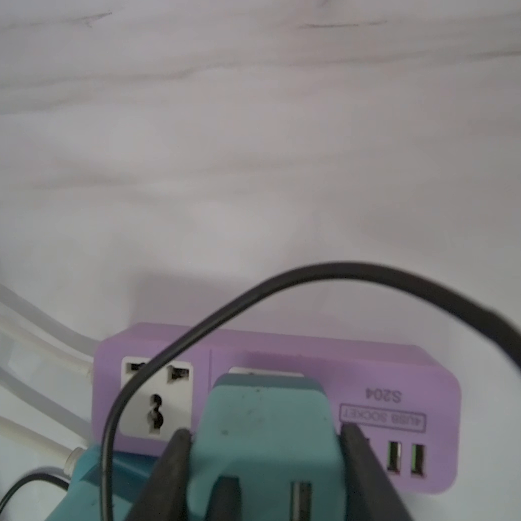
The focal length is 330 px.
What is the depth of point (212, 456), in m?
0.082
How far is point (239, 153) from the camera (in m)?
0.169
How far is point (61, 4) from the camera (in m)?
0.182
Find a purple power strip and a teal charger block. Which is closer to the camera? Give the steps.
Purple power strip: at (389, 389), depth ≈ 13.5 cm
Teal charger block: at (266, 438), depth ≈ 8.7 cm
Compare the depths: 8.7 < 13.5
Answer: teal charger block
